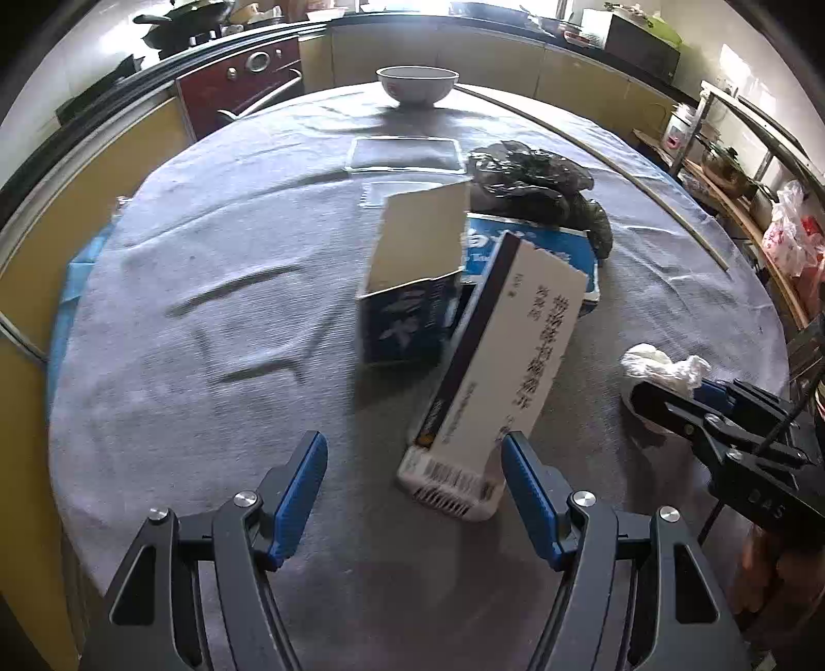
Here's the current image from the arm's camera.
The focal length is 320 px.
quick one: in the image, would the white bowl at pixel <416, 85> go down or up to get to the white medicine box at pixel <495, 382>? Down.
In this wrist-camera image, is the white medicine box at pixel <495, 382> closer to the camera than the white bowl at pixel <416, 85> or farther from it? Closer.
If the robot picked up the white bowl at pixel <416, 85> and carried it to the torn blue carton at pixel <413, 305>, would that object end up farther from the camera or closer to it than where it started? Closer.
